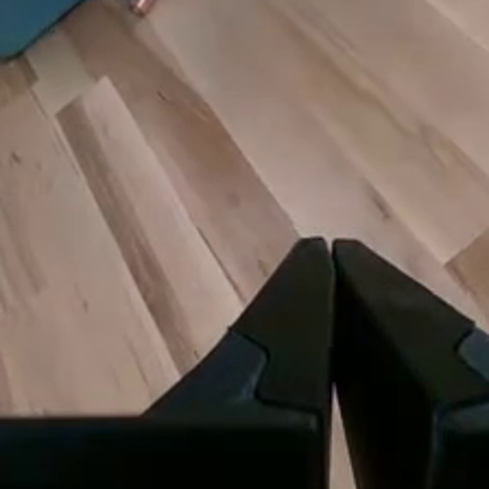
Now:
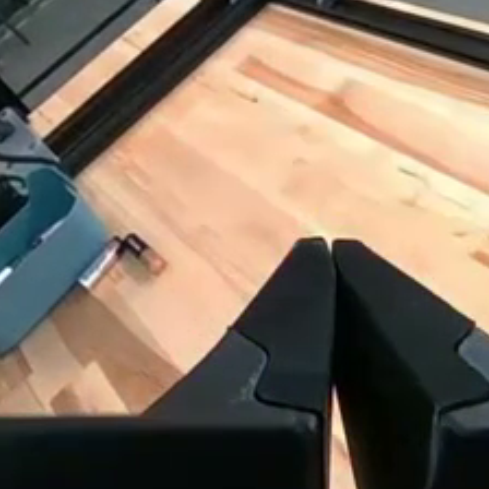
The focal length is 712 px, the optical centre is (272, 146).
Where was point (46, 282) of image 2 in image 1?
out of view
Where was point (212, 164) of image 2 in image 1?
out of view
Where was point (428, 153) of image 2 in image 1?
out of view
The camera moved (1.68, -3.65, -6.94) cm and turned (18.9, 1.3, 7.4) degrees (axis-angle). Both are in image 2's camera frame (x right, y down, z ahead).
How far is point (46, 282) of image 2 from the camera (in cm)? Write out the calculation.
Same point in image 1: out of view, so can't triangulate
Depth by eye ~ 58.2 cm
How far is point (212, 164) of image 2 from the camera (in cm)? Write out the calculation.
Same point in image 1: out of view, so can't triangulate
Depth by eye ~ 62.6 cm
